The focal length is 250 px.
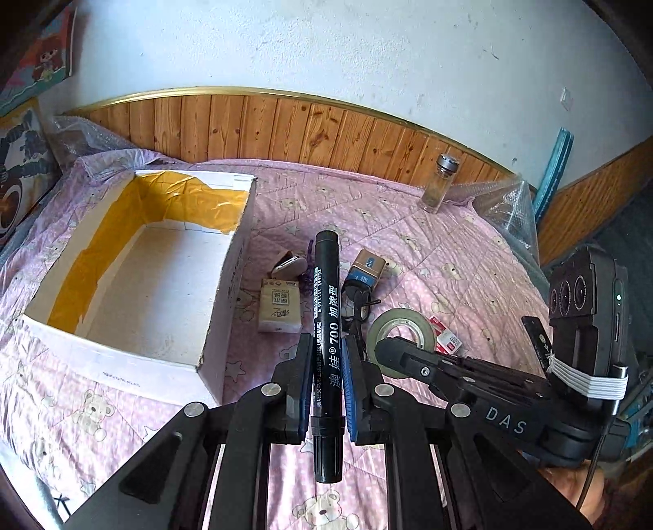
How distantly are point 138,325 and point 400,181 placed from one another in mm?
799

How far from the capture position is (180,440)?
0.052 m

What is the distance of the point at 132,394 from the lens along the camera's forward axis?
0.654 feet

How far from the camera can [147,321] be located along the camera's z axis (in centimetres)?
26.8

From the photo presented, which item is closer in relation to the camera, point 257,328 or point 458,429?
point 458,429

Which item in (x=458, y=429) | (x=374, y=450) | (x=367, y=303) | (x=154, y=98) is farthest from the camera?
(x=154, y=98)

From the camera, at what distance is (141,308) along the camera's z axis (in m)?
0.277

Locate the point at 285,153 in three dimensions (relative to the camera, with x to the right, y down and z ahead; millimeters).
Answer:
(-116, -352, 654)

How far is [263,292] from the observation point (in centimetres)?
32.3

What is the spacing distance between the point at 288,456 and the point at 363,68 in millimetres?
806

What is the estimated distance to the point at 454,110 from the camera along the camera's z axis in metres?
0.585

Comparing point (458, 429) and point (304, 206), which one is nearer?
point (458, 429)

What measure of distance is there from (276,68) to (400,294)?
2.046 feet

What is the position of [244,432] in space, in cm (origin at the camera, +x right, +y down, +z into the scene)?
(-2.3, 4.4, 5.8)

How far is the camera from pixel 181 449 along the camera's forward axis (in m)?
0.048

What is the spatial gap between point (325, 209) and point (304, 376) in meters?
0.511

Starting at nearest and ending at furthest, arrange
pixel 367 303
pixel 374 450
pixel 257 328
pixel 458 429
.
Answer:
pixel 458 429 → pixel 374 450 → pixel 257 328 → pixel 367 303

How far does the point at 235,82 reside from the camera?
481 mm

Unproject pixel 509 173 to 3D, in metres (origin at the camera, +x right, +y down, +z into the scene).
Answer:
(0.733, -0.412, 0.748)

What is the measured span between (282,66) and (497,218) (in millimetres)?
966

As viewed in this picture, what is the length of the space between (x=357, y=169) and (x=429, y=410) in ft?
2.464

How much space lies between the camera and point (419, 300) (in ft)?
1.367

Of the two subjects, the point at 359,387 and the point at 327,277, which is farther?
the point at 327,277
